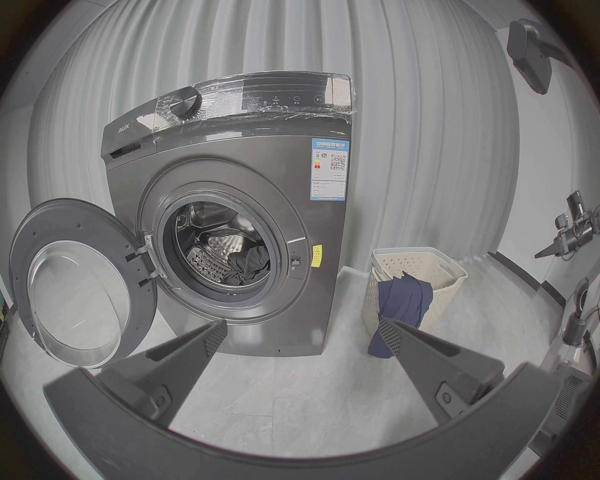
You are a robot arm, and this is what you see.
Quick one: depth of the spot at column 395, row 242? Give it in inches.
From the viewpoint of this photo, the spot at column 395, row 242 is 37.7in away.
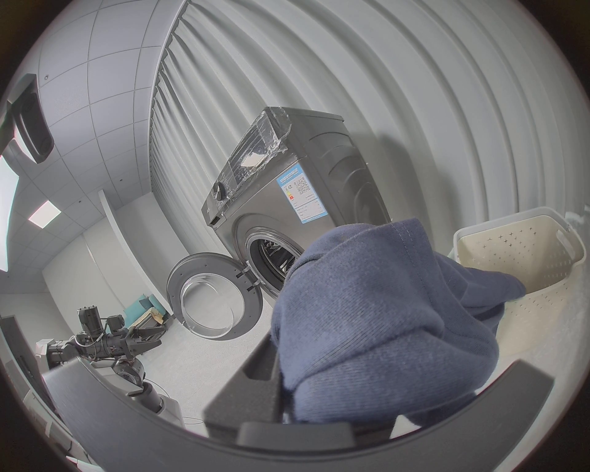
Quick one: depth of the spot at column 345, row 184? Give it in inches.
From the viewpoint of this photo, the spot at column 345, row 184 is 14.1in away.
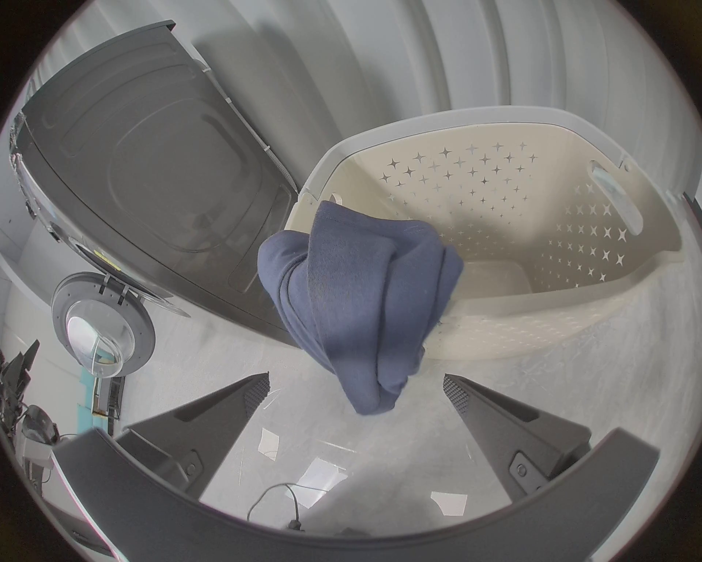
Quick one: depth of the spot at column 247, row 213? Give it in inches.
From the viewpoint of this photo, the spot at column 247, row 213 is 13.7in away.
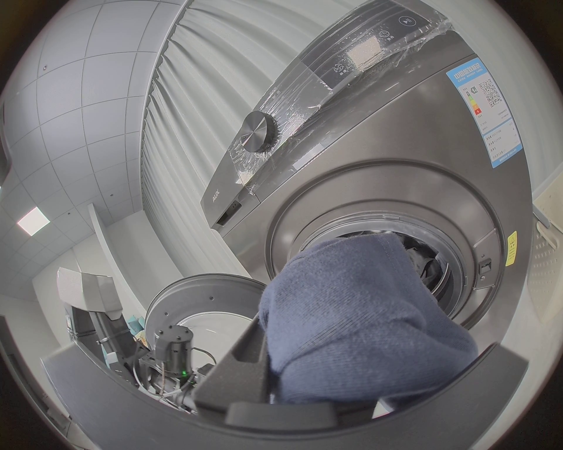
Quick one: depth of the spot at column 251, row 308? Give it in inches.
From the viewpoint of this photo, the spot at column 251, row 308 is 12.4in away.
